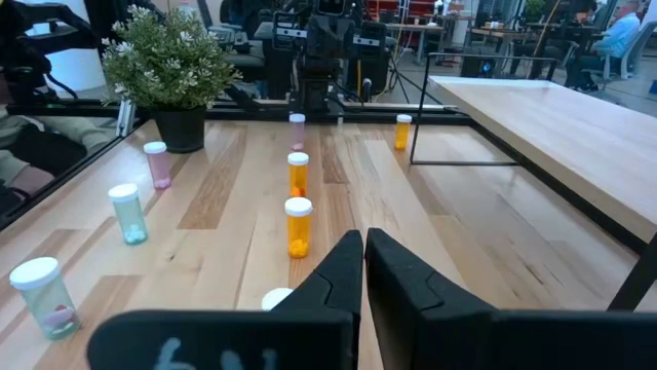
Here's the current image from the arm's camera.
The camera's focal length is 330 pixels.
Distance of the point at column 445, row 239 from the lens? Answer in a sentence. Its depth is about 393 mm.
Check whether the distance from the camera to the point at column 403, row 173 is below 1000 mm. Reply YES or NO. YES
Depth estimate for the point at column 141, row 302, please. Answer in a sentence. Its depth is about 290 mm.
Checking: how far is the point at column 407, row 201 from my camera right now? Tell me briefly. Roughly 465 mm from the viewpoint.
what depth is the point at column 274, row 72 at
Tell me briefly. Looks like 1100 mm.
How far from the camera would you say the point at column 227, row 196 is? Answer in a sentence. That's 452 mm.
Find the depth of the point at column 392, row 121. Tell me briefly. Roughly 768 mm.
